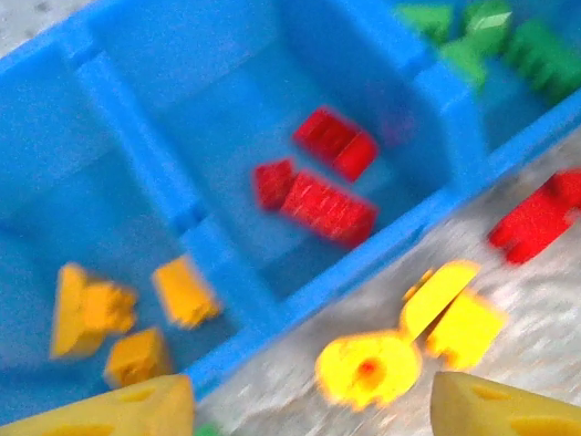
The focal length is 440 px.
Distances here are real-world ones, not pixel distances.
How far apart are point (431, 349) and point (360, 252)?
0.078 meters

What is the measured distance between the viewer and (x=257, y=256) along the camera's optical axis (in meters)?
0.329

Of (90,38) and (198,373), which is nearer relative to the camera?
(198,373)

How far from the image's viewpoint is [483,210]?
31.9 centimetres

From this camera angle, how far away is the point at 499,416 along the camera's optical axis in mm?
67

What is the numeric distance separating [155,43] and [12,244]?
0.636 ft

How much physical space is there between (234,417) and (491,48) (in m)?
0.344

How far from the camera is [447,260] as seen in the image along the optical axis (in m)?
0.311

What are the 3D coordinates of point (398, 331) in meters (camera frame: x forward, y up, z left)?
(0.298, -0.079, -0.076)

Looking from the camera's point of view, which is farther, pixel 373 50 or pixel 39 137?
pixel 39 137

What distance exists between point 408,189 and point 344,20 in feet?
0.420

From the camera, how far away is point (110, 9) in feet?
0.941

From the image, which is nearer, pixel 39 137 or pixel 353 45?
pixel 353 45

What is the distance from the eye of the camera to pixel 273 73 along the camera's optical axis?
1.256 feet

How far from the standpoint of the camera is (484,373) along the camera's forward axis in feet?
0.924

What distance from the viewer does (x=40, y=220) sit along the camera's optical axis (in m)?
0.365

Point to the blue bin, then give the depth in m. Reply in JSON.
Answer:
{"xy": [241, 302], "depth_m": 0.232}

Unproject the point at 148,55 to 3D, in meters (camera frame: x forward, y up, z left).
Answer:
(0.328, 0.120, 0.105)
